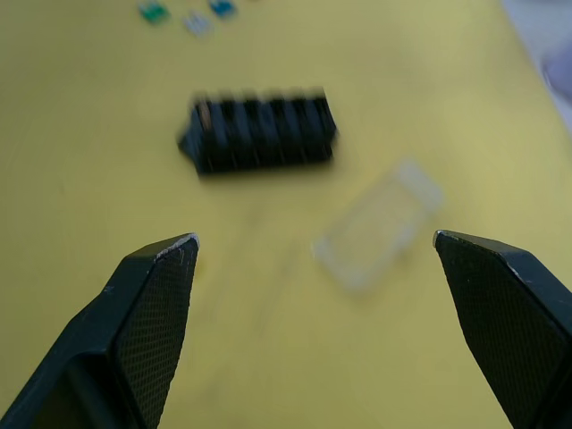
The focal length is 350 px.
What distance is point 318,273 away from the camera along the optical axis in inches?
7.91

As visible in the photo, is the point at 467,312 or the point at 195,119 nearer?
the point at 467,312

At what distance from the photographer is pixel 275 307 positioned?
187 mm

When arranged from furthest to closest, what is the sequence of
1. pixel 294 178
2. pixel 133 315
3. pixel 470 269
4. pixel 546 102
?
pixel 546 102 > pixel 294 178 > pixel 470 269 > pixel 133 315

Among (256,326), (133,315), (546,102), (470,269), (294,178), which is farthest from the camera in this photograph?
(546,102)

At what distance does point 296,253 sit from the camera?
0.205 meters

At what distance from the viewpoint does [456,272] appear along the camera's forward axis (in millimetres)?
93

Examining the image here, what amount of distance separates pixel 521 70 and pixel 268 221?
28.7cm

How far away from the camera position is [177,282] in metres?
0.086

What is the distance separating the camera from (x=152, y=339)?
6.8 cm

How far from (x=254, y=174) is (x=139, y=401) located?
0.167 metres

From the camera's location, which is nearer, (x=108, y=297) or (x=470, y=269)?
(x=108, y=297)

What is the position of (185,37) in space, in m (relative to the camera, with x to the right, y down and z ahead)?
(-0.072, -0.125, 0.253)

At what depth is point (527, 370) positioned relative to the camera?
6.4 centimetres

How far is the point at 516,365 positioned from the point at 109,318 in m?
0.076

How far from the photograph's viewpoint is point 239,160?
214 mm

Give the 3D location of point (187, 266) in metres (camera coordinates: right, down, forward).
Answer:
(-0.027, 0.015, 0.095)

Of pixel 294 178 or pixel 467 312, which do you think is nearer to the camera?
pixel 467 312

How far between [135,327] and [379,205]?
0.615ft

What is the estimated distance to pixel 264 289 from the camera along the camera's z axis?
0.191 metres

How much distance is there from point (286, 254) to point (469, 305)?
0.413 feet

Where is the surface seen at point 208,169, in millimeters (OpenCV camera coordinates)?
(-46, -25, 212)

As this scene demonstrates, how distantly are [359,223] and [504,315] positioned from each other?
14.8 centimetres
